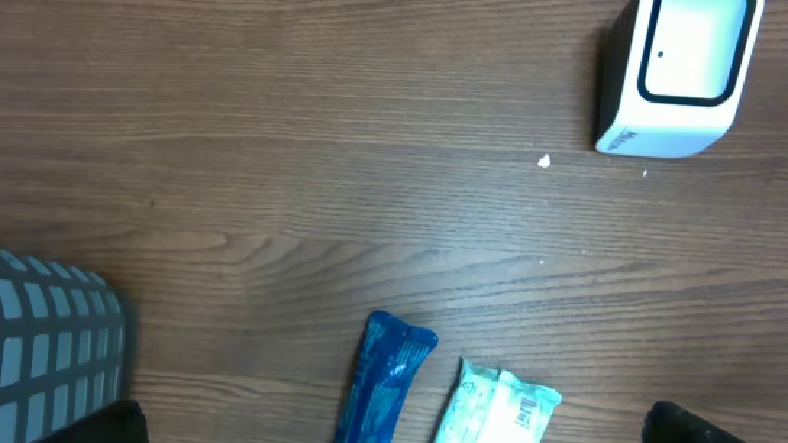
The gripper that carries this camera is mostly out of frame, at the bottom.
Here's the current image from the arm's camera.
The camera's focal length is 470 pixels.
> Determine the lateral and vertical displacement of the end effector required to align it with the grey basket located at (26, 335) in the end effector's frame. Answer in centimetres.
The sideways and vertical offset from the gripper's axis to the grey basket located at (26, 335) is 19.5 centimetres to the left and 7.4 centimetres down.
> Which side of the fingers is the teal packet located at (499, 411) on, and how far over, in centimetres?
It comes to 8.8 centimetres to the right.
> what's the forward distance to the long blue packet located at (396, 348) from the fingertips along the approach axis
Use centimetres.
23.7 centimetres.
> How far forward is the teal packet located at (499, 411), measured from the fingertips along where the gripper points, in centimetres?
21.2 centimetres ahead.
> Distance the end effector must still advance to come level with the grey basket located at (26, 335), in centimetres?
13.7 centimetres from the fingertips.
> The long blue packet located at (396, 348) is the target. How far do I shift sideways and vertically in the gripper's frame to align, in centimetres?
Move the gripper 0.7 centimetres to the right and 15.5 centimetres down.
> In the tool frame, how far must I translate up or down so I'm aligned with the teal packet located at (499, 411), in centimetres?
For the arm to point straight at the teal packet located at (499, 411), its up/down shift in gripper coordinates is 19.9 centimetres down.
